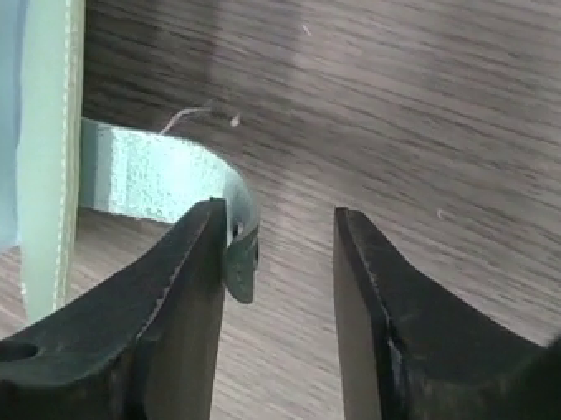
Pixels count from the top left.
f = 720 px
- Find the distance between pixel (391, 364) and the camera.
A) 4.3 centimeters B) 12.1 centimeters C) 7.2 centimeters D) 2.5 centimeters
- C
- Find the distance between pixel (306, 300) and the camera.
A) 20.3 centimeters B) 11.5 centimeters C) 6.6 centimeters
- A
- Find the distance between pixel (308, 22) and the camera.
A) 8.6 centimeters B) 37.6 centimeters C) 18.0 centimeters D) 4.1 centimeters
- C
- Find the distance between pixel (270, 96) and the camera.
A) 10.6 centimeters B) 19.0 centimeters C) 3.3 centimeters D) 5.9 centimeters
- B
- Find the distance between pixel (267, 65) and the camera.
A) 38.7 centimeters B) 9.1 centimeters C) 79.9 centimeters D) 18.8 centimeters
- D
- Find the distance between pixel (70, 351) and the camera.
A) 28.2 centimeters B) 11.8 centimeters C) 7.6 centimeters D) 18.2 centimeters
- C
